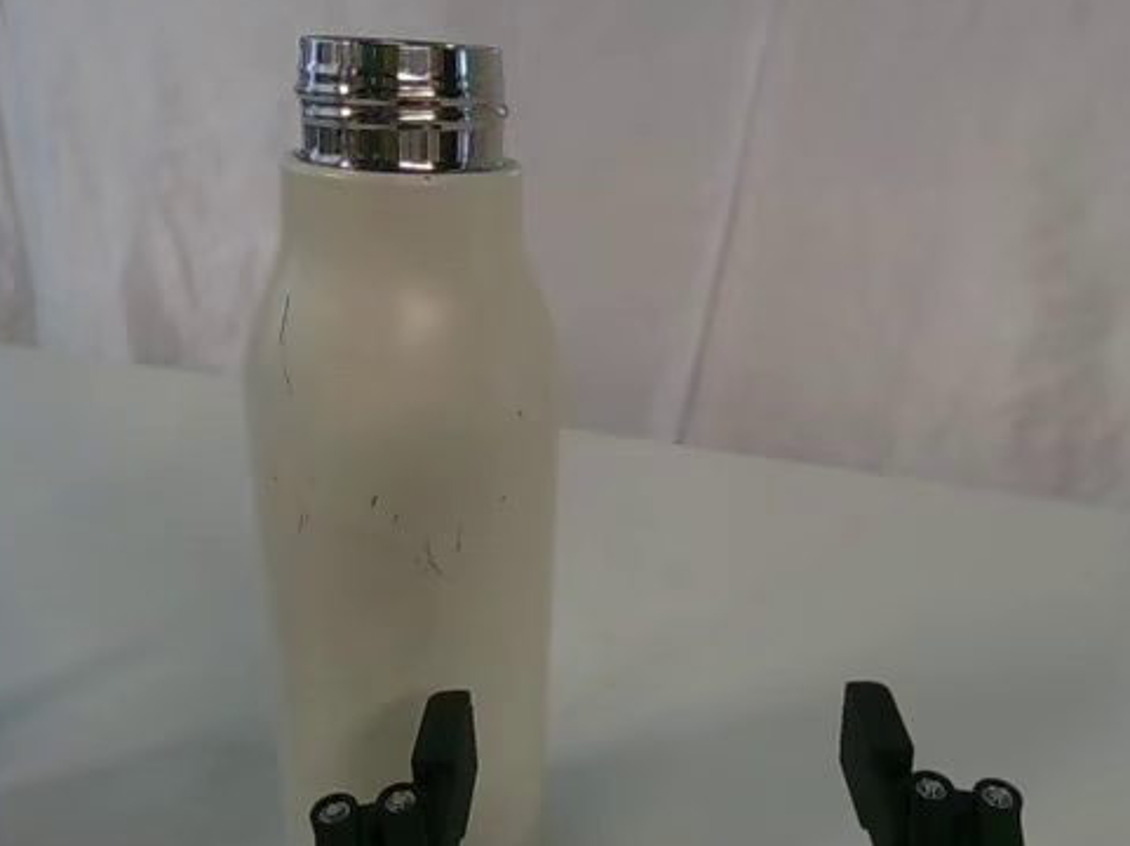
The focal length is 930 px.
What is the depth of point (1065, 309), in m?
0.547
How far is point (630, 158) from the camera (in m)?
0.565
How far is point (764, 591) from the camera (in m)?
0.424
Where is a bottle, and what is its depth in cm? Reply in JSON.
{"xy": [398, 365], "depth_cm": 18.1}
